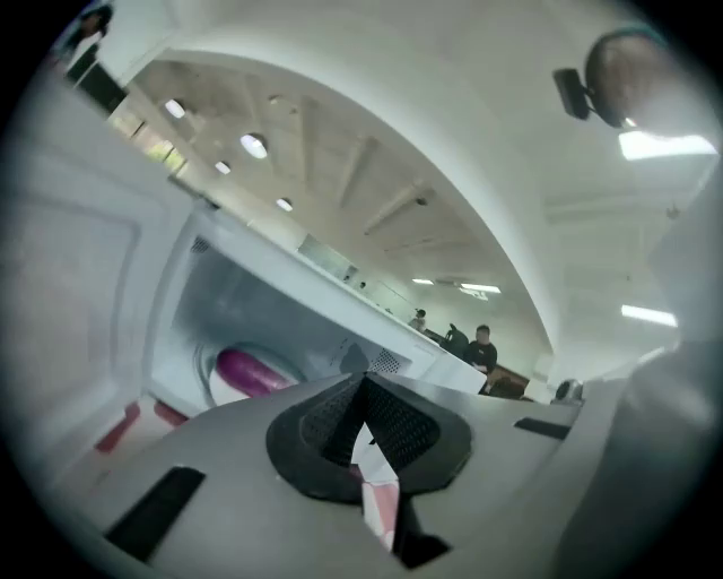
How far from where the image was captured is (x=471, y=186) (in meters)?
1.243

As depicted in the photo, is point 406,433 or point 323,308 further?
point 323,308

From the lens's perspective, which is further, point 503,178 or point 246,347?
point 503,178

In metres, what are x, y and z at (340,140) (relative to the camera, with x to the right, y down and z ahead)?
(-0.452, -3.121, 2.914)

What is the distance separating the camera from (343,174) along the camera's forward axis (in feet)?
12.971

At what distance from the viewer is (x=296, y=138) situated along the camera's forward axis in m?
3.158

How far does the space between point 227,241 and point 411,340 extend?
226 mm

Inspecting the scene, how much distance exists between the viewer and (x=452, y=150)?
1156mm

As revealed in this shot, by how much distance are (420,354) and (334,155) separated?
4668mm

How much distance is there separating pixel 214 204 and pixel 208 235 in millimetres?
30

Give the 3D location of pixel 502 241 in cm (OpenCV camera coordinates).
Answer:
(141.8, -48.4, 141.6)

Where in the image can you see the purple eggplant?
[253, 370]

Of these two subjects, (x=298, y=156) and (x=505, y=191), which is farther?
(x=298, y=156)

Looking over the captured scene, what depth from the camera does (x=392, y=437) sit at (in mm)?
70

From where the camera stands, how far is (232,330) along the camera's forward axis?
308 millimetres

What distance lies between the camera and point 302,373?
1.123 ft

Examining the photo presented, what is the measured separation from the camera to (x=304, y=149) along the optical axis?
354.3cm

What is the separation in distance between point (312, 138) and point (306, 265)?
471.5 cm
